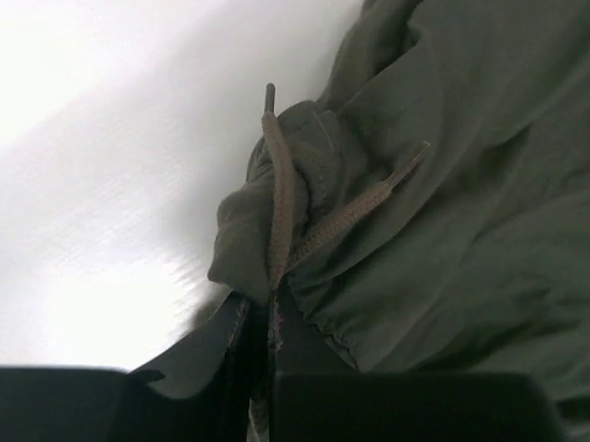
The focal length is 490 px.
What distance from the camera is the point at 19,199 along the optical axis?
0.921 ft

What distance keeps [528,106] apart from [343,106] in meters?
0.099

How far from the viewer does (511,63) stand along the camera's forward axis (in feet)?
0.808

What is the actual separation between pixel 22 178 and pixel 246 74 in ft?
0.477

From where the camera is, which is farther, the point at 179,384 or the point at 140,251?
the point at 140,251

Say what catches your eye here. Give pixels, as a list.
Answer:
- pinched cloth (258, 238)
- tan drawstring (285, 183)

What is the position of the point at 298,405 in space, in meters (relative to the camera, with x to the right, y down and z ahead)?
(0.000, 0.012, 0.032)

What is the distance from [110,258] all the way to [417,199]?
7.08 inches

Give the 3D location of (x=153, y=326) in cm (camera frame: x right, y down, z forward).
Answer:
(-8.6, 6.4, 29.0)

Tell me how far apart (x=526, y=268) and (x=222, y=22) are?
0.742 ft

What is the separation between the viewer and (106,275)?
0.940 ft

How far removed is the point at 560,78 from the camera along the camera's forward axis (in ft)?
0.842

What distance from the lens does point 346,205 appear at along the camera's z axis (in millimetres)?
199

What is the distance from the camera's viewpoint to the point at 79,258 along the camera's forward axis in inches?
11.22

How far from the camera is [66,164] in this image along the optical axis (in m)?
0.282

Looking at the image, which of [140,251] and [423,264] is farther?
[140,251]

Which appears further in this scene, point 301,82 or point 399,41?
point 301,82

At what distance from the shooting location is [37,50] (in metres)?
0.279
